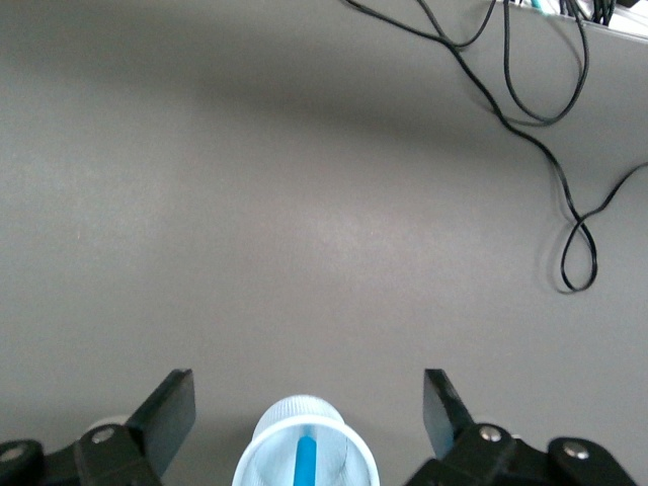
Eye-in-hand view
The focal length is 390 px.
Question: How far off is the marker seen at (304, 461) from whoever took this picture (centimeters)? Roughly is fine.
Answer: 27 centimeters.

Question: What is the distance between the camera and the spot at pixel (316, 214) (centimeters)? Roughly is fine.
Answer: 37 centimeters.

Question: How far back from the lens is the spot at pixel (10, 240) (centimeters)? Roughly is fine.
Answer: 33 centimeters.

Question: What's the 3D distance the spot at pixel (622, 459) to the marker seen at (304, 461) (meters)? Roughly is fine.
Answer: 0.30 meters.

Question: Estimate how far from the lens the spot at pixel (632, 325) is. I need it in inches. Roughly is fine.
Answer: 15 inches.

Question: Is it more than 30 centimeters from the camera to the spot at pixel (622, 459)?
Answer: Yep.

